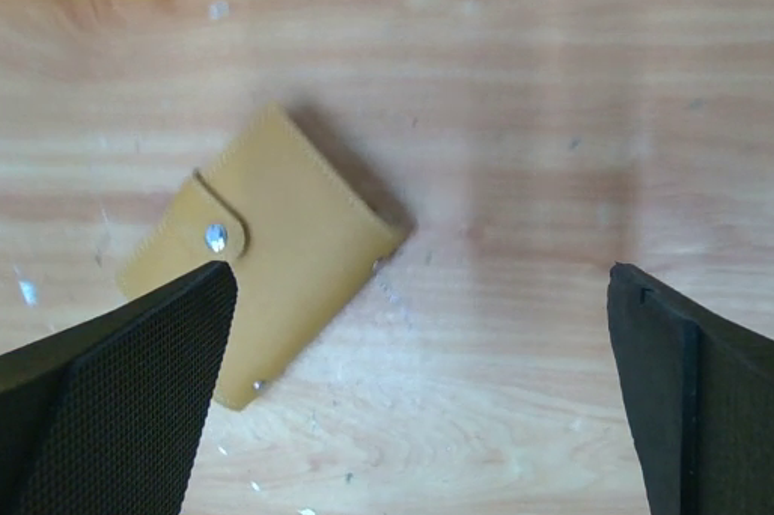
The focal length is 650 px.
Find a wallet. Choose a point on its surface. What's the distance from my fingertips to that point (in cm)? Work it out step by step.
Where the fingertips would meet: at (419, 281), depth ≈ 14.9 cm
Wallet: at (267, 214), depth ≈ 25.0 cm
Ahead = object depth − fingertip depth = 25.0 − 14.9 = 10.1 cm
Right of the fingertips ≈ -6.3 cm
Down from the fingertips ≈ -1.3 cm
Straight-line distance = √(ahead² + right² + down²) = √(10.1² + (-6.3)² + (-1.3)²) = 12.0 cm
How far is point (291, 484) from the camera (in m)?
0.275
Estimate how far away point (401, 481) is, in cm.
26.5
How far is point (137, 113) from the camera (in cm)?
28.4
